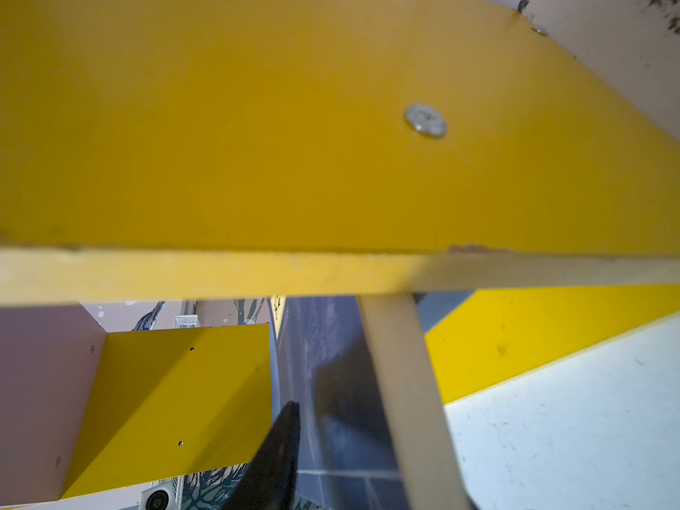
**How far is the spot at column 570, row 138 from where the picture was taken?**
About 88 mm from the camera.

**Give me the direct distance from the spot at column 657, row 384 to the spot at column 242, row 436.**
They're about 476 mm apart.

**Please report the distance between the lens and the spot at column 285, row 67.**
65 mm.

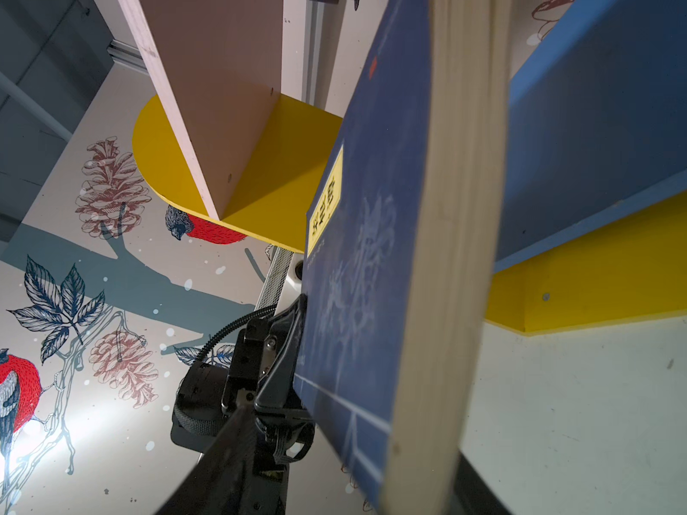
**How far is the spot at column 597, row 442 from where the picture was taken?**
About 264 mm from the camera.

**Give me the direct distance from the spot at column 627, row 454 to the spot at column 532, row 376.**
They're about 109 mm apart.

**Please report the distance between the lens and the spot at column 169, row 65.**
160 mm.

